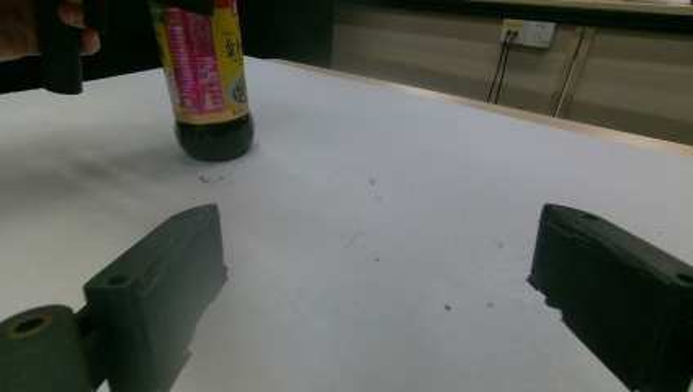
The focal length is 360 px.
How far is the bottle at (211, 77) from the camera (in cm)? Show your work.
Real span ≈ 5.9 cm
Edges: (167, 83), (244, 73)
Span in the image = √((244 - 167)² + (83 - 73)²) = 78 px
Depth = focal length × real span / span in the image = 360 × 5.9 / 78 = 27.2 cm
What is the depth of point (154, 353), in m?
0.062
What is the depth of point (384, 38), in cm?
159.3
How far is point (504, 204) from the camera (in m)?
0.254
